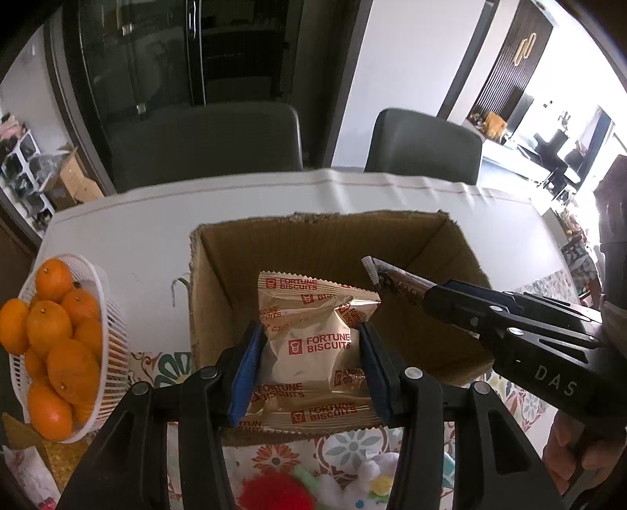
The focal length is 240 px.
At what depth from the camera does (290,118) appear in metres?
0.358

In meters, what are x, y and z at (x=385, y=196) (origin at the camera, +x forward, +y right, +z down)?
(0.425, 0.140, -0.131)

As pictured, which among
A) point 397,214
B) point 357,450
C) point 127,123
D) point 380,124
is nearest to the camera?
point 397,214

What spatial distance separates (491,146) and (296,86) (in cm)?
205.1

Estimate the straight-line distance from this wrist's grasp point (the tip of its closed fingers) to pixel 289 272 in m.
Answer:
0.116

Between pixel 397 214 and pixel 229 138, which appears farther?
pixel 229 138

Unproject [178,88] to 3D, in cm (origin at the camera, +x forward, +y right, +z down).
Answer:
(83.8, -67.8, -90.7)

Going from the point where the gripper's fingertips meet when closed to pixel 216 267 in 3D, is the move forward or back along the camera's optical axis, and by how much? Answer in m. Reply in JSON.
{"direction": "forward", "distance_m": 0.075}

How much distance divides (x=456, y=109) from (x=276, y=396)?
313.0 cm

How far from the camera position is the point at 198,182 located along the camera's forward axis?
1.262 feet

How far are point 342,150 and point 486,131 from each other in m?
1.786

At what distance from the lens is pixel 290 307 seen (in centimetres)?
11.8

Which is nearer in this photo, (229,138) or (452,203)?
(229,138)

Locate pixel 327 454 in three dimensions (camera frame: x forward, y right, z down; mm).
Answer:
(218, 20, 219)

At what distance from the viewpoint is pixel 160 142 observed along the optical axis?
325 mm

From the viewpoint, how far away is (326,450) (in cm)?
22.0

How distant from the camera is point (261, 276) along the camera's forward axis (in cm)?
13.0

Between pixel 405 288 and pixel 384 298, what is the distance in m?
0.169

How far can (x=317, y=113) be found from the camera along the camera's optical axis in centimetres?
130.2

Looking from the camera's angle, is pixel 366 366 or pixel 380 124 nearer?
pixel 366 366

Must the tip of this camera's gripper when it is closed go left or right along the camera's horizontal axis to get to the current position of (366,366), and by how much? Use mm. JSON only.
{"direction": "right", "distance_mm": 24}

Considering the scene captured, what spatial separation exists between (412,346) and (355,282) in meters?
0.114

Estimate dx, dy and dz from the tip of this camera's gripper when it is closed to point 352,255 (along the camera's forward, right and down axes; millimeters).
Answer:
(105, 41, -46)

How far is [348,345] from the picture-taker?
100 mm

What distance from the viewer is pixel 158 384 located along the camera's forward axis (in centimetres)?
22.7

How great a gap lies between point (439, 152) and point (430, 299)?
0.532 m

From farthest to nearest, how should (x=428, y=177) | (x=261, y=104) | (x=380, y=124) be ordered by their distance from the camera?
(x=428, y=177) > (x=380, y=124) > (x=261, y=104)
